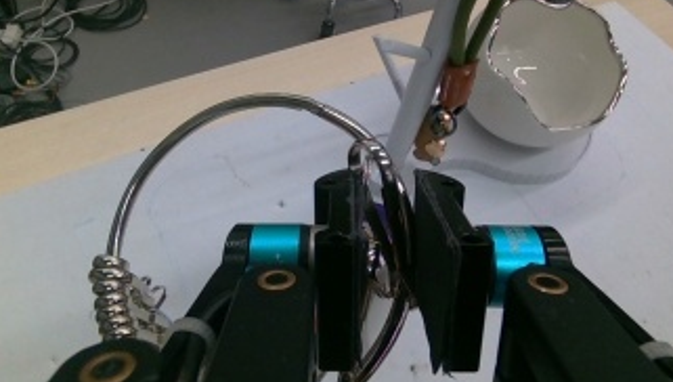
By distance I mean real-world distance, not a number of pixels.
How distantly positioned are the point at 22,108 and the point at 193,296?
107.2 cm

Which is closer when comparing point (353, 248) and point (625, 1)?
point (353, 248)

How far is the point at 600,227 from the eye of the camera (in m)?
0.392

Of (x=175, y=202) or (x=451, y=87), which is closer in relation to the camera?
(x=451, y=87)

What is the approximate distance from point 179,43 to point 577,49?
3.796 ft

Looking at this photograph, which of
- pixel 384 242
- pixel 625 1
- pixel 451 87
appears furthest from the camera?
pixel 625 1

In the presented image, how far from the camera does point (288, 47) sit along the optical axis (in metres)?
1.344

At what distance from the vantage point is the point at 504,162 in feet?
1.295

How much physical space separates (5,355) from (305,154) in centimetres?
24.6

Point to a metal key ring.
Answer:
(212, 118)

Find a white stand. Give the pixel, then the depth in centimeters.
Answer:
[443,51], 26.3 centimeters

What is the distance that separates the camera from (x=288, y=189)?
36.7 centimetres

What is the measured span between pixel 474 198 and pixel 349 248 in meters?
0.330

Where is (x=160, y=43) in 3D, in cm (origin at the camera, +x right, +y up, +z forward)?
(-50.0, 42.0, 128.3)

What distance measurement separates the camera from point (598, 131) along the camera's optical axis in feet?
1.485

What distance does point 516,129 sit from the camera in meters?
0.366

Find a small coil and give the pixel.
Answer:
(112, 296)

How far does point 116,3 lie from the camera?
1333 mm

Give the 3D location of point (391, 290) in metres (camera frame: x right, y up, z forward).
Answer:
(0.013, -0.024, 0.111)

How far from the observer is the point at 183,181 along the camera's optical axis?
0.358 metres
